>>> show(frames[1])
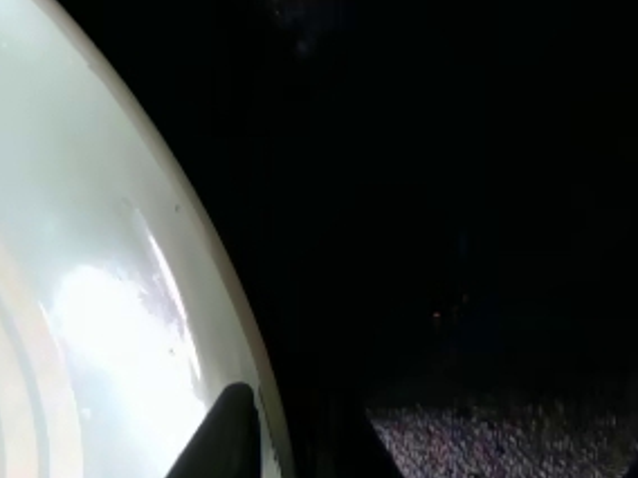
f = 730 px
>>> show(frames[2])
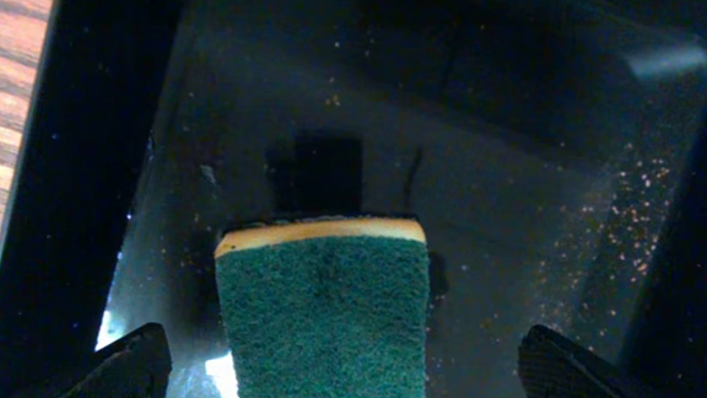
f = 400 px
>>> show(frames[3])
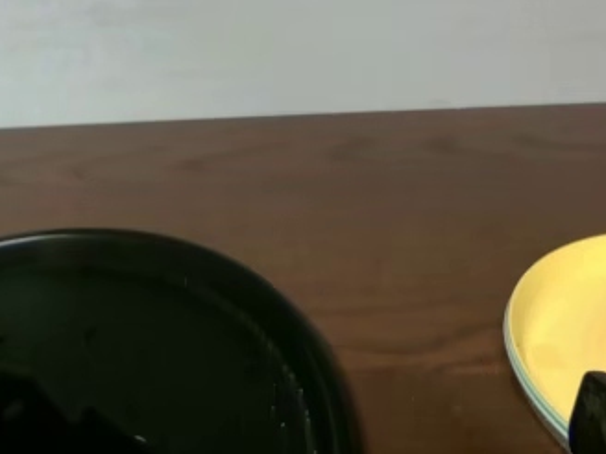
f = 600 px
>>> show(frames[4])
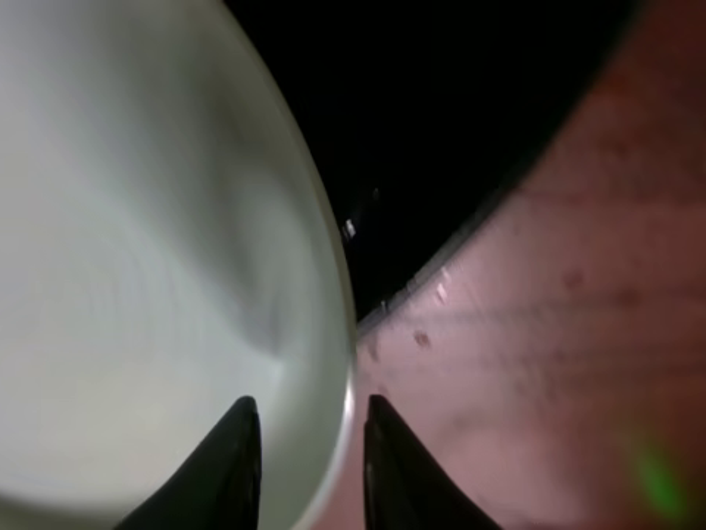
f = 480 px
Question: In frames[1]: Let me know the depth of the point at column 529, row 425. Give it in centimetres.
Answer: The depth is 10.2 centimeters.

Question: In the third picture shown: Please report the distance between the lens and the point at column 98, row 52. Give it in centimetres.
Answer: Roughly 56.9 centimeters.

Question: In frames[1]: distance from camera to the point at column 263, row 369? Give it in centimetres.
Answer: The depth is 9.6 centimeters.

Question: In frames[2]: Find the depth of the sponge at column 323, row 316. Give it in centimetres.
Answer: Roughly 9.4 centimeters from the viewpoint.

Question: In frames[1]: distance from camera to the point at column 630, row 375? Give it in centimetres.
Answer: Looks like 9.8 centimeters.

